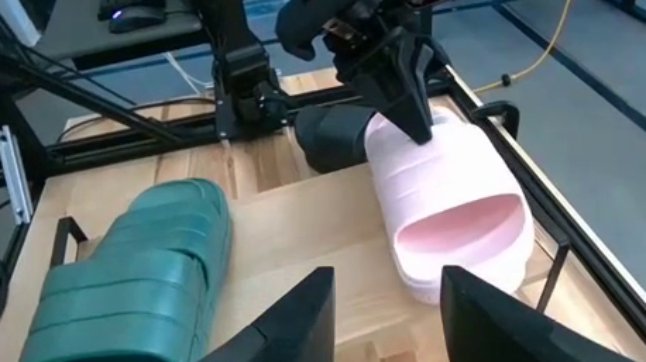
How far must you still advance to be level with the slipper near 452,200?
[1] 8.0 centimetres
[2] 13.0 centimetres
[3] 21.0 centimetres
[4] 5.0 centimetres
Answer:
3
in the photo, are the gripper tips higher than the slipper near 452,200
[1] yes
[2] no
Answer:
2
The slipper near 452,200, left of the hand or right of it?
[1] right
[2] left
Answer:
1
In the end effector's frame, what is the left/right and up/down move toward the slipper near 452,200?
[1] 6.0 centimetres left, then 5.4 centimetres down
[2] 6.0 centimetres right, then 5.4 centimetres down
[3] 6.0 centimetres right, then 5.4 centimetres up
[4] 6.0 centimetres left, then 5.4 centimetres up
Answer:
2
